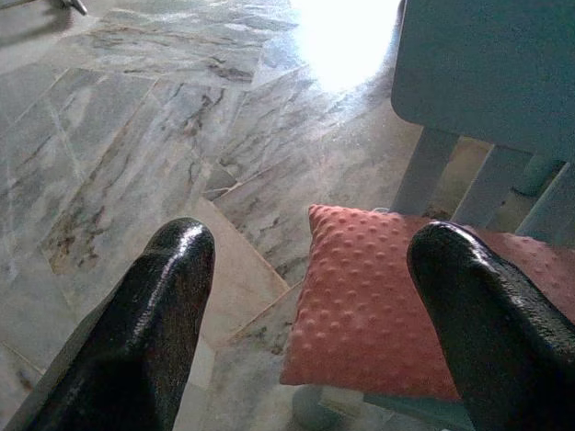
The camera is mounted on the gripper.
Judge whether point (145, 328) lies more than 100 millimetres away from the camera. True or false?
false
Tell me how far into the scene point (477, 21) sits, measured from the camera. Answer in a sentence.
I'd say 400 millimetres.
Which is at less depth: point (396, 313) or point (362, 141)? Answer in a sentence.
Point (396, 313) sits closer.
